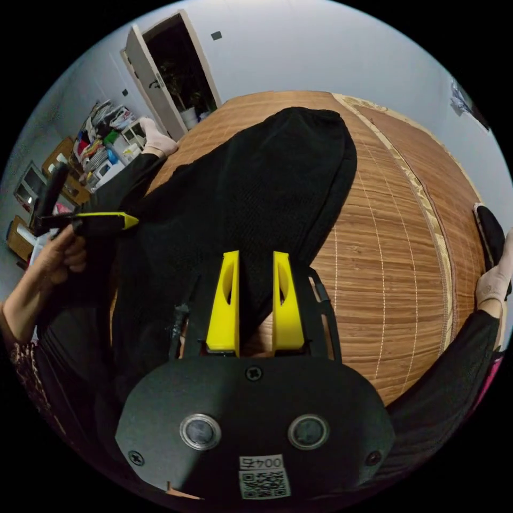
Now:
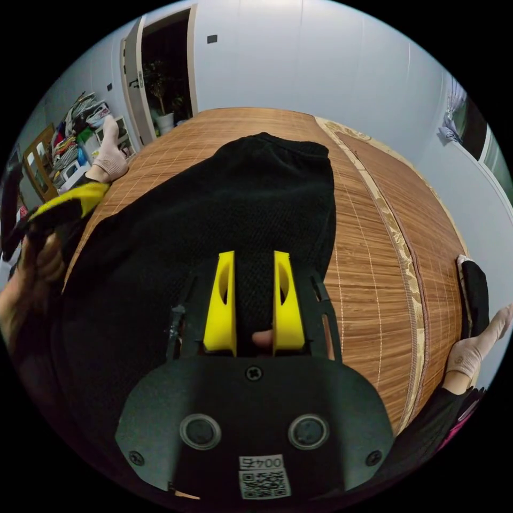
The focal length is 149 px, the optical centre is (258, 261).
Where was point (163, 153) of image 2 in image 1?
[211, 131]
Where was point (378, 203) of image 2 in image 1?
[390, 152]
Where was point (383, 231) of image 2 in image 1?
[395, 167]
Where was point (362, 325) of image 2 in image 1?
[386, 214]
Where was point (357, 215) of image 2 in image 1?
[372, 156]
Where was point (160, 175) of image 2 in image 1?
[217, 143]
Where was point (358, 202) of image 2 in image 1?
[373, 150]
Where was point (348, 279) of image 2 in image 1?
[370, 188]
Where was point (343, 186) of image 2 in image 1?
[360, 140]
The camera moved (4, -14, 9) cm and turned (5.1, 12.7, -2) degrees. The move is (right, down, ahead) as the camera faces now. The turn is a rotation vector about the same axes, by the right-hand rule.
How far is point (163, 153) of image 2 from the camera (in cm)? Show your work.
Same point in image 1: (211, 131)
Lens distortion: too large to triangulate
Depth ~ 36.0 cm
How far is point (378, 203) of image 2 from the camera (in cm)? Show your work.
Same point in image 1: (390, 152)
Lens distortion: too large to triangulate
Depth ~ 27.8 cm
